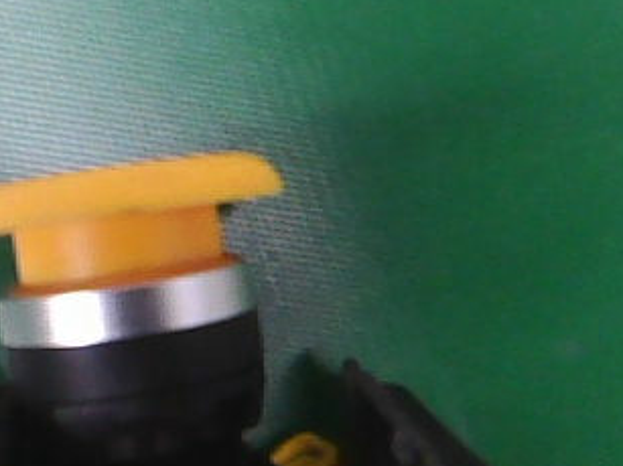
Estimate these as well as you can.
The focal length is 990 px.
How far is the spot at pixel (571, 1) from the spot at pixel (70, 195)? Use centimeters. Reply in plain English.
A straight line from the spot at pixel (571, 1) to the spot at pixel (70, 195) would be 8.7 centimeters long.
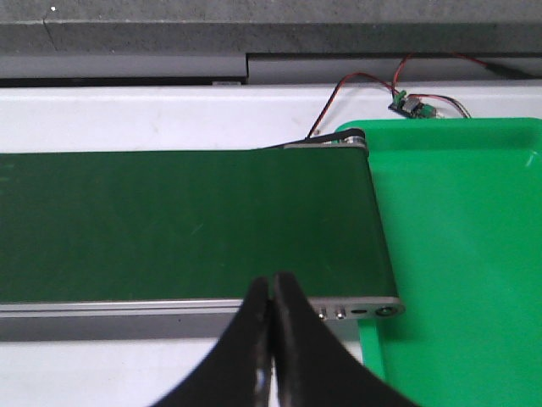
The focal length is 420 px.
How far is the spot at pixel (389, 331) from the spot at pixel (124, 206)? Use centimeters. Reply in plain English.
A straight line from the spot at pixel (389, 331) to the spot at pixel (124, 206) would be 24.7 centimeters long.
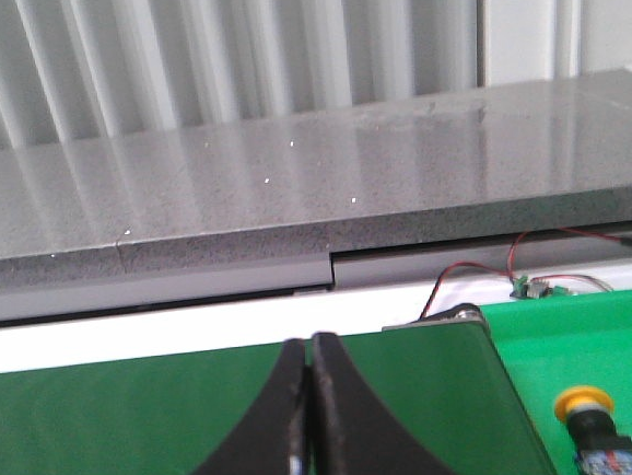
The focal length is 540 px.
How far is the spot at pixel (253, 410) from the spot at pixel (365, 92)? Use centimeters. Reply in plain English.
A straight line from the spot at pixel (253, 410) to the spot at pixel (365, 92) would be 101.7 centimeters long.
